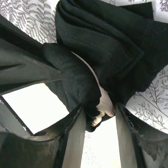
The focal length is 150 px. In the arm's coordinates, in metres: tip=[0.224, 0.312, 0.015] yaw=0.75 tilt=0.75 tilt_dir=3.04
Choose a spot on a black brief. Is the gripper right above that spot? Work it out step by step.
Black brief: at (105, 46)
Where the gripper would land: (101, 104)
Offset right in the image ≈ 0.010 m
Offset up in the image ≈ 0.056 m
Image right, in the arm's axes = (cos(yaw), sin(yaw)) = (cos(0.75), sin(0.75)) = (0.732, 0.682)
Image up, in the arm's axes = (-sin(yaw), cos(yaw)) = (-0.682, 0.732)
Move = offset right × image right + offset up × image up = 0.010 × (0.732, 0.682) + 0.056 × (-0.682, 0.732) = (-0.031, 0.048) m
New position = tip + move = (0.224, 0.312) + (-0.031, 0.048) = (0.193, 0.360) m
Length of the move = √((-0.031)² + 0.048²) = 0.057 m
Lined up (within 0.02 m)? 0.057 ≥ 0.02, so no
